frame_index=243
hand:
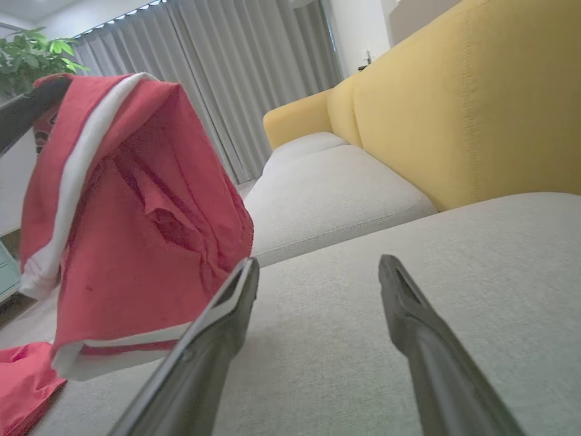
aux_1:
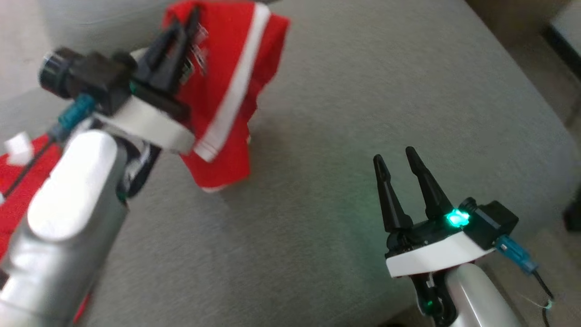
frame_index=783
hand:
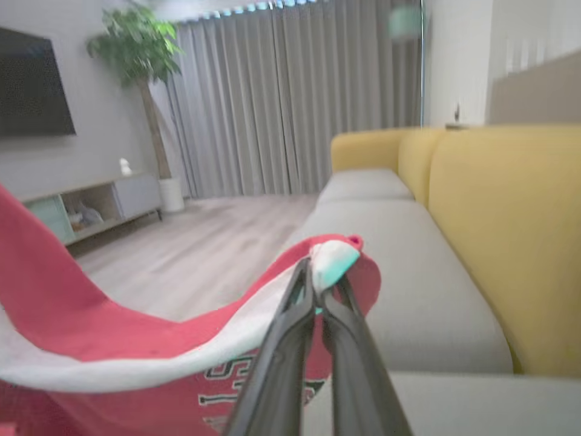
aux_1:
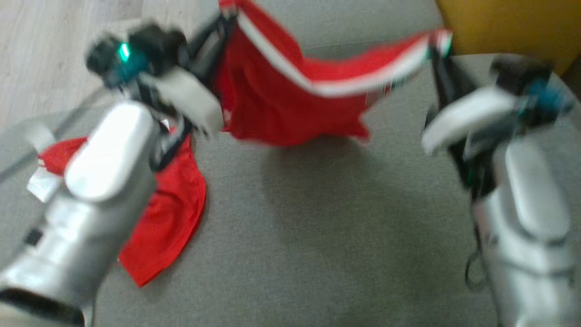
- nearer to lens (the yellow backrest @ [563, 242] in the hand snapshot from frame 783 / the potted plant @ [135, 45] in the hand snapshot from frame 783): The yellow backrest
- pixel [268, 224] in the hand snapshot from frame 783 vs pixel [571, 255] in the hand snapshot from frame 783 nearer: Pixel [571, 255] in the hand snapshot from frame 783
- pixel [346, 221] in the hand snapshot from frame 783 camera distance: 115.2 centimetres
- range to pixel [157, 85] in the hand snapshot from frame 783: 365.8 centimetres
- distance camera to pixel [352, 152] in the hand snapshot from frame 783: 272.8 centimetres
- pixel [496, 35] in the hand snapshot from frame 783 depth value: 137.9 centimetres
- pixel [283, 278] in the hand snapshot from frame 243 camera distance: 40.4 centimetres
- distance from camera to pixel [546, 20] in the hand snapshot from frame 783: 130.2 centimetres
